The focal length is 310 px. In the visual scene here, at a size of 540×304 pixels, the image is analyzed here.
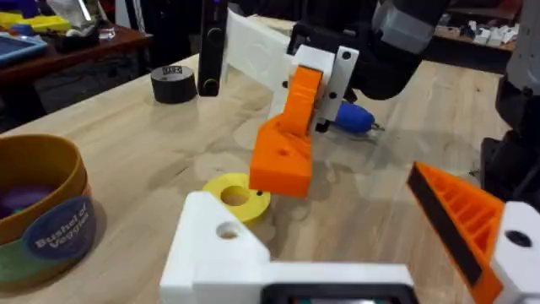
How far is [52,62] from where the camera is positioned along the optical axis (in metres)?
1.071

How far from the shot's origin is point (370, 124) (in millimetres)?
519

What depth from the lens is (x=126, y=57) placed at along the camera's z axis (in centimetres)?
338.5

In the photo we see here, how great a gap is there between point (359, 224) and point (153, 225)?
0.812 ft

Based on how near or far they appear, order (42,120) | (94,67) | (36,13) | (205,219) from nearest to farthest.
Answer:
(205,219) → (42,120) → (36,13) → (94,67)

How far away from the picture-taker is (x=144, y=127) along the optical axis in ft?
1.769

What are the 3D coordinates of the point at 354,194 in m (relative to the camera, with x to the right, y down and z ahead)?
(0.118, 0.054, 0.416)

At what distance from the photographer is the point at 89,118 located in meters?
0.557

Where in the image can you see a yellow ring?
(236, 196)

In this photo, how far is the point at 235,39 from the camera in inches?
13.85

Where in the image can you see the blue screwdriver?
[354,118]

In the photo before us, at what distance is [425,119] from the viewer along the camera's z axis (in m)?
0.593

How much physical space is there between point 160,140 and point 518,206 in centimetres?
46.7

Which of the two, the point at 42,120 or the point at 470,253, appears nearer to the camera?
the point at 470,253

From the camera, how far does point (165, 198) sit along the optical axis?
400mm

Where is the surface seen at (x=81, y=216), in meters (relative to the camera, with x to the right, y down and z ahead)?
(-0.182, 0.060, 0.300)

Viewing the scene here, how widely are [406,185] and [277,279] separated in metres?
0.388

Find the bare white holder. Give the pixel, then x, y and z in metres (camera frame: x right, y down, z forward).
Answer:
[221,245], at (-0.019, 0.038, 0.128)

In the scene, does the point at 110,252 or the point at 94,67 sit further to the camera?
the point at 94,67

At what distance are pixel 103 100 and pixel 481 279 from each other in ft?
2.174
